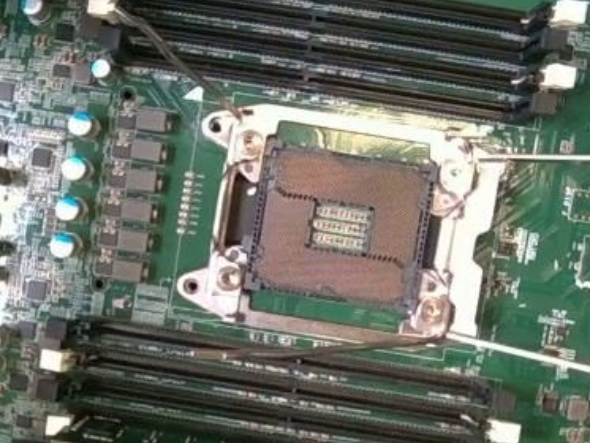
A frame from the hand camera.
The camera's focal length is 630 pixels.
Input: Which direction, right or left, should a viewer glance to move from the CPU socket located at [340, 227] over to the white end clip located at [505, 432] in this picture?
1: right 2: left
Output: 1: right
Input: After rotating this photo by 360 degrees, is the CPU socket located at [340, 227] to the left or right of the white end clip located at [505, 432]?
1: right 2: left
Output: 2: left
